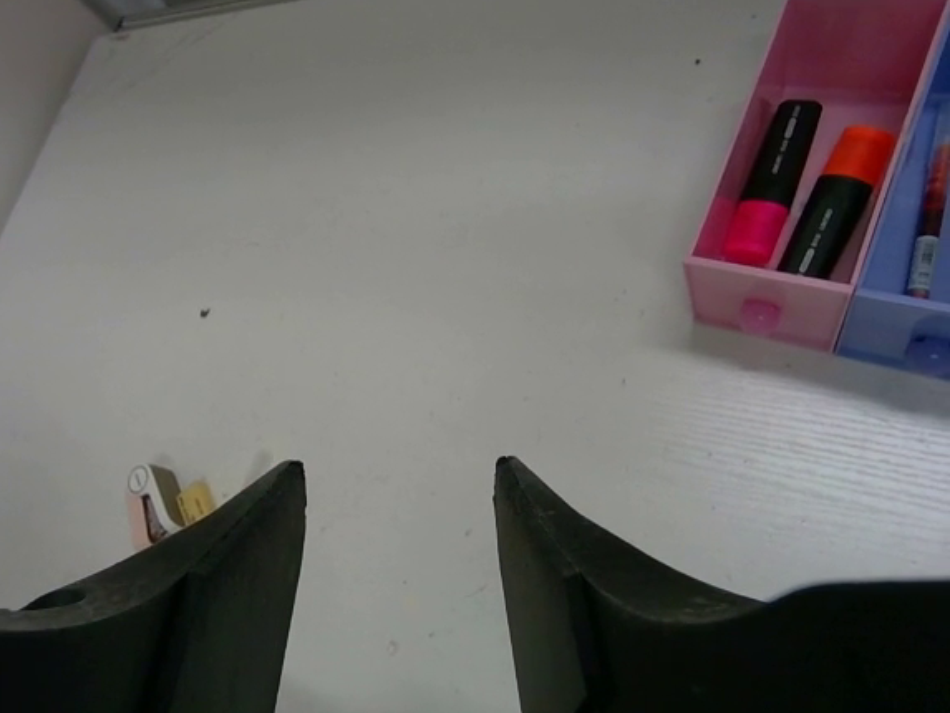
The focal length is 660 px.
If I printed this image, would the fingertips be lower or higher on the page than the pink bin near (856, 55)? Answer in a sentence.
The fingertips are lower in the image.
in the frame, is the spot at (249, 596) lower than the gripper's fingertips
Yes.
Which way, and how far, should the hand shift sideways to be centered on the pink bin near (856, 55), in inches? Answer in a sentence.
Compared with the fingertips, the pink bin near (856, 55) sits off to the side by 10 in to the right.
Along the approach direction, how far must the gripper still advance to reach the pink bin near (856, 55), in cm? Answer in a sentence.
The gripper's remaining advance to be level with the pink bin near (856, 55) is 28 cm.
